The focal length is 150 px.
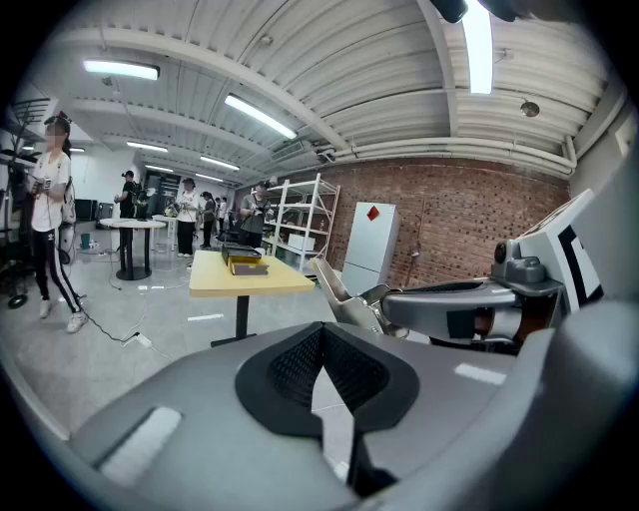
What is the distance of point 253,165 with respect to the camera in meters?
10.243

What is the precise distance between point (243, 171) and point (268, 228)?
245.06 inches

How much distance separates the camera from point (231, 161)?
9.552 m

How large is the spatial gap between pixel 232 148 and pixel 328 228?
27.477 feet

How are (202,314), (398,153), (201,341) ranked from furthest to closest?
1. (398,153)
2. (202,314)
3. (201,341)

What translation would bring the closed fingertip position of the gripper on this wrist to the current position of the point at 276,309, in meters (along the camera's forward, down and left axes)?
(4.126, 1.662, 1.476)

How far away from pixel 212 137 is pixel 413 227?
1131.2 centimetres

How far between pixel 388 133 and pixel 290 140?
4.010m

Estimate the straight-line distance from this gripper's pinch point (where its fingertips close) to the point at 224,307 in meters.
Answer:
4.578

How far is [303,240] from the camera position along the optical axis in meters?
6.261

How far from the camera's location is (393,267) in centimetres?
521.0

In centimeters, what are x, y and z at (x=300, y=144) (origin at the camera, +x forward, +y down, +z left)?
(596.7, -498.6, 114.4)

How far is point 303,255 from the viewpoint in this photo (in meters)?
6.030

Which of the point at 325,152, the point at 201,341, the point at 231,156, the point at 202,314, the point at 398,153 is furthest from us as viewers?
the point at 231,156

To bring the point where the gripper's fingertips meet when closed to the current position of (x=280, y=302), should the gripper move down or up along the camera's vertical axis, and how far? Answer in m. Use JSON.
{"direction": "down", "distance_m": 1.592}

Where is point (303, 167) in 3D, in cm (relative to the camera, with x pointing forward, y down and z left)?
(813.0, -507.2, 129.7)

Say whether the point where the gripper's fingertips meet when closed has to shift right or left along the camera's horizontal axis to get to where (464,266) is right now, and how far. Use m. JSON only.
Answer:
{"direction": "right", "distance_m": 4.374}

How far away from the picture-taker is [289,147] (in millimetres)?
6409

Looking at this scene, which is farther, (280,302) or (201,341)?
(280,302)

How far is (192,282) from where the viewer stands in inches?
43.19

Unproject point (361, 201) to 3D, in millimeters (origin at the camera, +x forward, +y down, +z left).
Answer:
(6078, -2196, -1559)

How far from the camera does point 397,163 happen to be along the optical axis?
508.6 cm

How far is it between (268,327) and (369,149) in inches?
265.26

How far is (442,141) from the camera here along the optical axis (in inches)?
127.47

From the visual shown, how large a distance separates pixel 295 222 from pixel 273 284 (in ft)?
24.073

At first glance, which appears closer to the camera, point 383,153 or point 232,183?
point 383,153

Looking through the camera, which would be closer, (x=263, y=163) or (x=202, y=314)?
(x=202, y=314)
